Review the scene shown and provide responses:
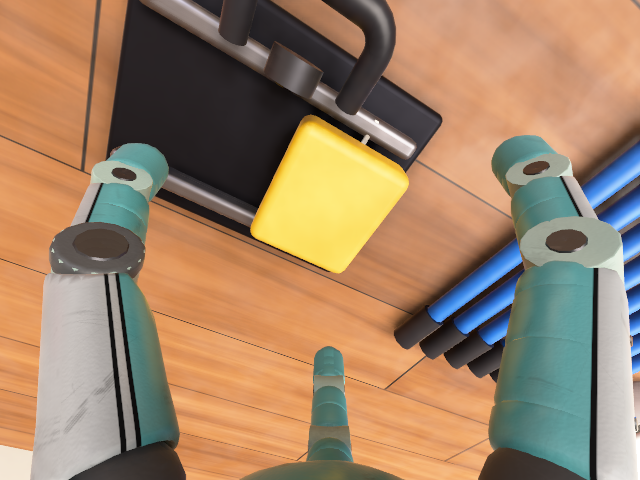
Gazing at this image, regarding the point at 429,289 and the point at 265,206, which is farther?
the point at 429,289

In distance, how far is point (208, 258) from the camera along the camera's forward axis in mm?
244

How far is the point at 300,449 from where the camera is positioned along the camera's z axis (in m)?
0.444

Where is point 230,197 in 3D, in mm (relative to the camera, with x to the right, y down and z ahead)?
(-61, -29, 195)

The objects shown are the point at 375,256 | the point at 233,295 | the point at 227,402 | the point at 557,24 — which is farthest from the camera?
the point at 227,402

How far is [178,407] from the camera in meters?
0.380

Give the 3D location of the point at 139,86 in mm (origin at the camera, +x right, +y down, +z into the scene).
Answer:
(-103, -88, 165)

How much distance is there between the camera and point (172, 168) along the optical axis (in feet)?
0.615

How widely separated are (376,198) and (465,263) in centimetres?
13.6

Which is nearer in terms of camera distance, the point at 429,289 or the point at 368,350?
the point at 429,289

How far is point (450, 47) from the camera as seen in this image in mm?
161

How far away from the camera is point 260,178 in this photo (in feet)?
0.636

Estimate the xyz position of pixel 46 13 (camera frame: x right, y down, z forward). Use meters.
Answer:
(-0.147, -0.122, 0.155)

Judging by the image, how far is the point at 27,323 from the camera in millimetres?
293

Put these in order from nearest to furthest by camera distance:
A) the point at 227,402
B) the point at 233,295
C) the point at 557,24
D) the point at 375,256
the point at 557,24 → the point at 375,256 → the point at 233,295 → the point at 227,402

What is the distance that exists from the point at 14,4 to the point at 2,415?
52.1 cm

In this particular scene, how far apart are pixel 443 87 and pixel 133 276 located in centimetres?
18.5

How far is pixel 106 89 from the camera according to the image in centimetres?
17.5

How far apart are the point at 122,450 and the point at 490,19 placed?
0.221 metres

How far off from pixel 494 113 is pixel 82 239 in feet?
0.699

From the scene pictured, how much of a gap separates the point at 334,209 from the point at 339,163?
2.6 cm

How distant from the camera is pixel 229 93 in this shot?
166mm

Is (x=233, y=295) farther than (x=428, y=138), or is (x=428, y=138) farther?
(x=233, y=295)
